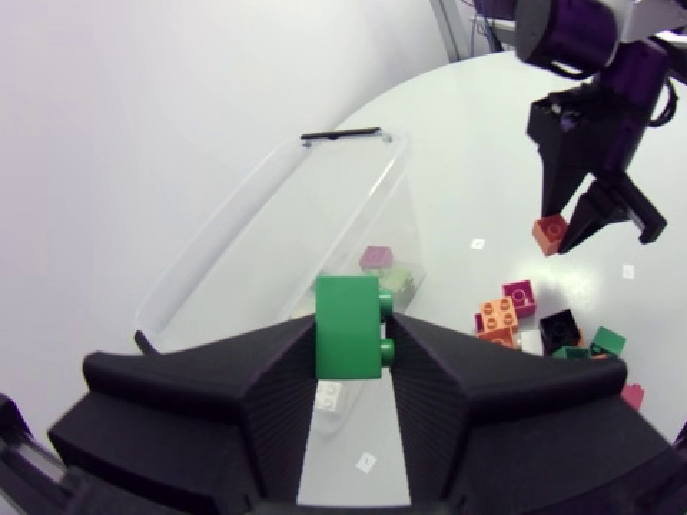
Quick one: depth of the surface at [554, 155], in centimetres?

~17.0 cm

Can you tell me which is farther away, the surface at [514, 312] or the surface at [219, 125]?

the surface at [219, 125]

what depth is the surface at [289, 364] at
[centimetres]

~6.6 cm

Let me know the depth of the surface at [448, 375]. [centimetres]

~5.0 cm

